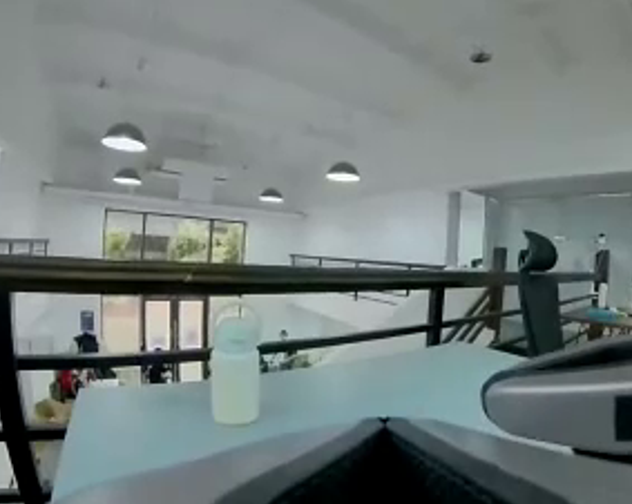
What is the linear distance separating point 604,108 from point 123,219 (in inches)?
294.16

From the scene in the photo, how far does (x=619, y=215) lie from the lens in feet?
11.712

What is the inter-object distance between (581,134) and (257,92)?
4.382 metres

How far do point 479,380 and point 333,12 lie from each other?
372.4 cm

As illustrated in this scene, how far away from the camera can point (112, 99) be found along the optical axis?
4.594 m

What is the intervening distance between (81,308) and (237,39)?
18.601 feet

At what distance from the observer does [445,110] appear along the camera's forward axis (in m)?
4.596

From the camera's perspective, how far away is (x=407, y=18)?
10.048 feet

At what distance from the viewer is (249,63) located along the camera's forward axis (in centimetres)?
420.8

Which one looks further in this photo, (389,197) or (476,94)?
(389,197)

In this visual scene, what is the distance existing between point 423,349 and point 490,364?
0.241 metres

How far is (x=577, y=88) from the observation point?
9.878ft

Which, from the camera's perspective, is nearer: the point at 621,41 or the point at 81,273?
the point at 81,273

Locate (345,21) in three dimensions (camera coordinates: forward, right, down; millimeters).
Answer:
(3266, 229, -2513)

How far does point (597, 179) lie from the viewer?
10.192ft

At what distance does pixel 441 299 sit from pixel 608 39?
12.130ft

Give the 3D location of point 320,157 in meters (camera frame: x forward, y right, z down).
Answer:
(6.547, 0.058, -1.865)

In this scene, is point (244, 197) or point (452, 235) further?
point (244, 197)

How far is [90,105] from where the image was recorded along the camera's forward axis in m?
4.647

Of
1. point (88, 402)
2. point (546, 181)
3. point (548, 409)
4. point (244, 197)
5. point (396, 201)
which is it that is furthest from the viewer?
point (244, 197)

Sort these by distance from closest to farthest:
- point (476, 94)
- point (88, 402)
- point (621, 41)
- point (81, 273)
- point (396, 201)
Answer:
point (88, 402)
point (81, 273)
point (621, 41)
point (476, 94)
point (396, 201)

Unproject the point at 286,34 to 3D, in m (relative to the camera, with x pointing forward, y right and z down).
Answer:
(3.581, -0.413, -2.509)

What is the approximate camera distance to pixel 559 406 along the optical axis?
101mm
